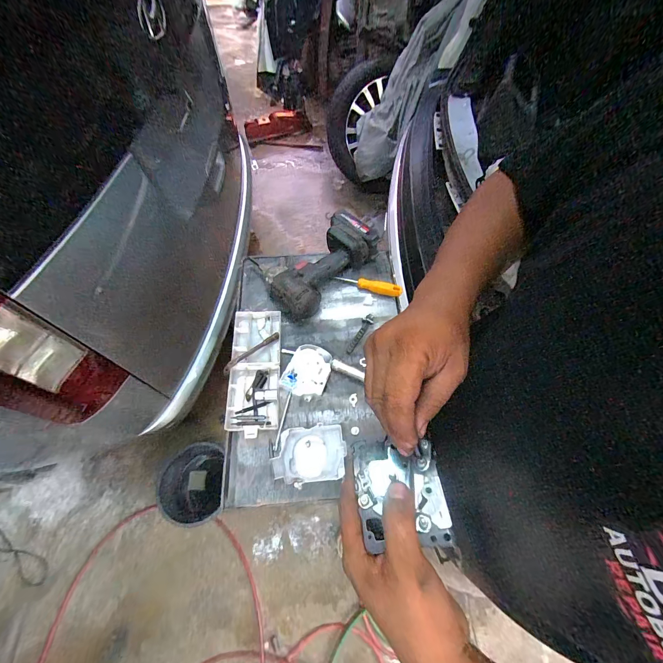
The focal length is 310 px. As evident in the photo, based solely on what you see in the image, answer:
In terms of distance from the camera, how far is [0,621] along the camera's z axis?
1.072 metres

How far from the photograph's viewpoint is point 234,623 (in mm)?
1050

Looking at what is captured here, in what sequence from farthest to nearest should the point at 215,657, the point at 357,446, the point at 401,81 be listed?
the point at 401,81 → the point at 215,657 → the point at 357,446

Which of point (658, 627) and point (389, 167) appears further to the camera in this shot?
point (389, 167)

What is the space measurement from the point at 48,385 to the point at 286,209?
1523 mm

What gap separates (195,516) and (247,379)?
90.0 centimetres

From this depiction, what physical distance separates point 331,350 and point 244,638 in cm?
115.0

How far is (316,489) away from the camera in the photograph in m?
0.476

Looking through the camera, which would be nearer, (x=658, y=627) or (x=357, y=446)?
(x=658, y=627)

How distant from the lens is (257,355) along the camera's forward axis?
22.40 inches

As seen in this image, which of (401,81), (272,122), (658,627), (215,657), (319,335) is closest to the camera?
(658,627)

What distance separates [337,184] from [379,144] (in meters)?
0.415

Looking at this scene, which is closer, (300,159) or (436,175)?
(436,175)

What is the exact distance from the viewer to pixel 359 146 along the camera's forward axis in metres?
1.624

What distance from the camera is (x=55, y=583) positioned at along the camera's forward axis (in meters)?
1.122

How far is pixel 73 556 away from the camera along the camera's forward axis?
1.151 metres

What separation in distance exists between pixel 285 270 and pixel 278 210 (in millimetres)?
1405

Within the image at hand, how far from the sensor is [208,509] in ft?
3.778

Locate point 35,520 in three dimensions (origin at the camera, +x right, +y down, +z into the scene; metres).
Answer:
(-1.140, 0.728, 1.189)

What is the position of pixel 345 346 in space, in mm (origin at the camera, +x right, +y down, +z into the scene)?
(26, 27, 577)

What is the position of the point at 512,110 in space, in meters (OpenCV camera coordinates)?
(0.736, -0.903, 1.260)

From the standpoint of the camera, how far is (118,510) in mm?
1200

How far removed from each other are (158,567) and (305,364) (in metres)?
1.126
